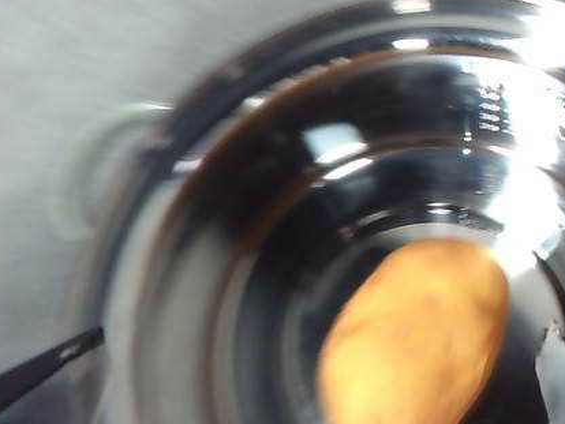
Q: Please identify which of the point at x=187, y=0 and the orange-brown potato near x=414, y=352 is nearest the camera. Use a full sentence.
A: Comparing the point at x=187, y=0 and the orange-brown potato near x=414, y=352, the smaller distance from the camera belongs to the orange-brown potato near x=414, y=352.
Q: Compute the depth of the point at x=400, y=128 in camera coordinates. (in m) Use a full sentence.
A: Relative to the camera, the point at x=400, y=128 sits at a depth of 0.259 m.
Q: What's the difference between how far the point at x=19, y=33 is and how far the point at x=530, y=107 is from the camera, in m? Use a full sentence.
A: Measured from the camera, the point at x=19, y=33 sits behind the point at x=530, y=107 by 0.259 m.
